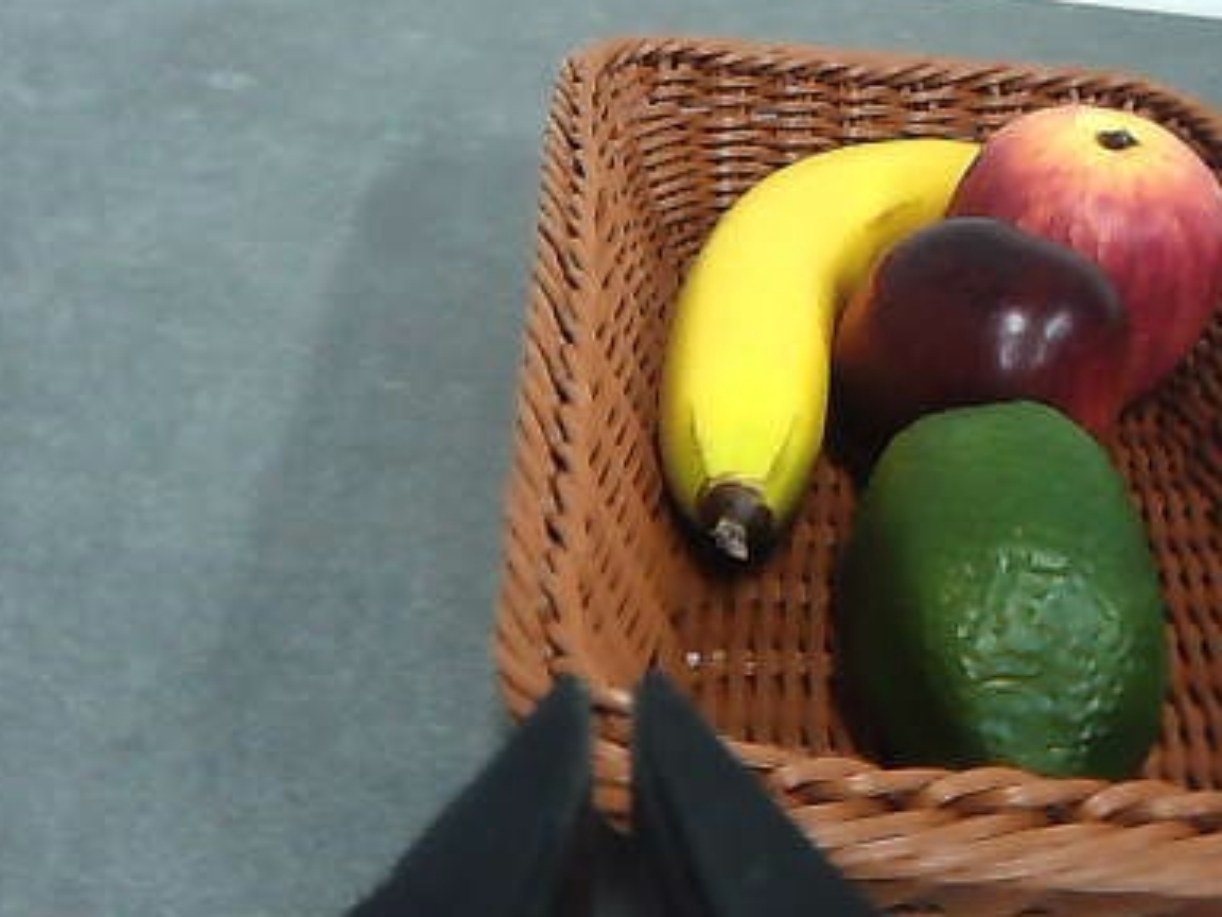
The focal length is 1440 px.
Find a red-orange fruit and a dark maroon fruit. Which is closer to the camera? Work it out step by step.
Red-orange fruit: pixel (1102, 208), depth ≈ 33.6 cm
Dark maroon fruit: pixel (991, 313), depth ≈ 30.2 cm
Depths: 30.2 < 33.6
Answer: dark maroon fruit
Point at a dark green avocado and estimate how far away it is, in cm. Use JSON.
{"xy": [1010, 597], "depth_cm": 23.9}
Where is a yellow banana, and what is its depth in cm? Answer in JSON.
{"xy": [765, 332], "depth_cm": 31.7}
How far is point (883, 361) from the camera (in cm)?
31.4
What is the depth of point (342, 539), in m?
0.319
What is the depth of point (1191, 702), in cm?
29.0
